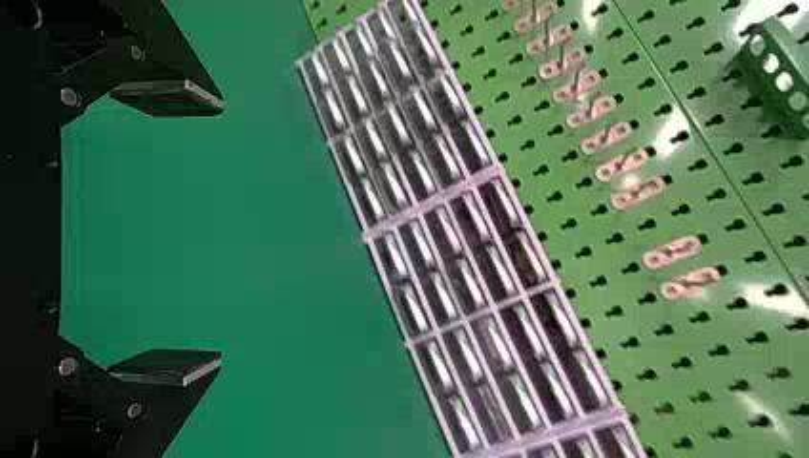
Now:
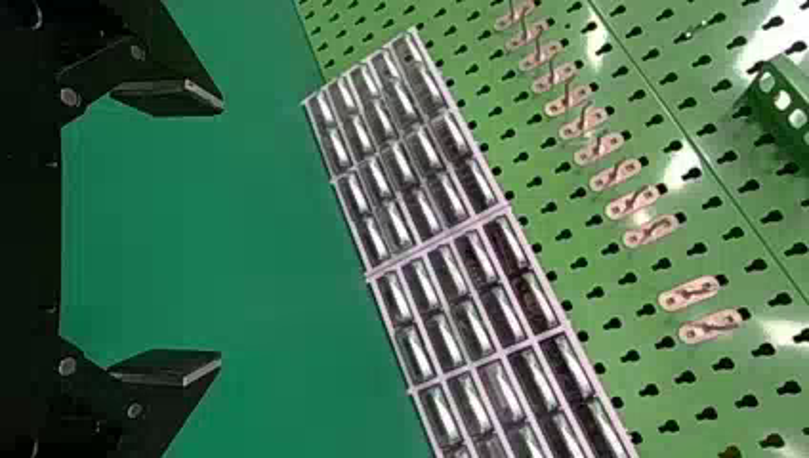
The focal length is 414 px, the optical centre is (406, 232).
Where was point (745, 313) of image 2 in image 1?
[722, 270]
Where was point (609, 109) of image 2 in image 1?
[603, 72]
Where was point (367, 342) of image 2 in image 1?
[365, 299]
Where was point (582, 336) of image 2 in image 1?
[570, 293]
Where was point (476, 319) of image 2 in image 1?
[470, 276]
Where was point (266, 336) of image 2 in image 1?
[271, 291]
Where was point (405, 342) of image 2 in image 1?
[401, 298]
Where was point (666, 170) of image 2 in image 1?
[656, 133]
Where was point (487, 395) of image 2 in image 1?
[480, 347]
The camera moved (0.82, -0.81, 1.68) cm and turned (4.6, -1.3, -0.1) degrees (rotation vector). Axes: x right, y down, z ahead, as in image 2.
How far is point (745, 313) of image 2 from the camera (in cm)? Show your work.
Same point in image 1: (722, 270)
Lens distortion: small
With the camera's turn undone = (722, 270) rotated by (-4.6, 1.3, 0.1) degrees = (741, 305)
Disparity in y = 305 - 313 = -8 px, too small to triangulate
Estimated depth: about 55.6 cm
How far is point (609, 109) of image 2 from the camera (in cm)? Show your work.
Same point in image 1: (603, 72)
Lens distortion: small
With the camera's turn undone = (603, 72) rotated by (-4.6, 1.3, 0.1) degrees = (609, 108)
Disparity in y = 108 - 109 = -1 px, too small to triangulate
Estimated depth: about 66.6 cm
